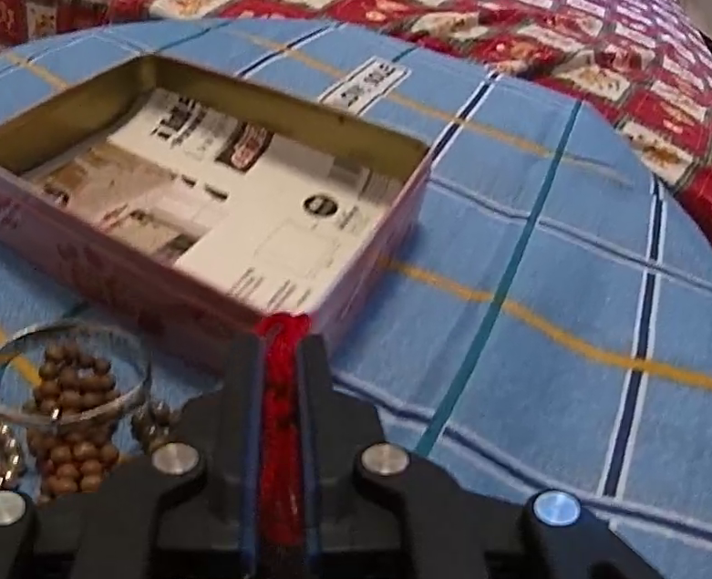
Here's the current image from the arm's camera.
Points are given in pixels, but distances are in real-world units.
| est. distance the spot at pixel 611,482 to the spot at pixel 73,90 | 32.6 cm |
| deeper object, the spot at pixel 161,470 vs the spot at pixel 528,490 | the spot at pixel 528,490 |
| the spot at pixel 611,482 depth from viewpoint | 19.4 cm |
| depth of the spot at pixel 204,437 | 7.7 cm |
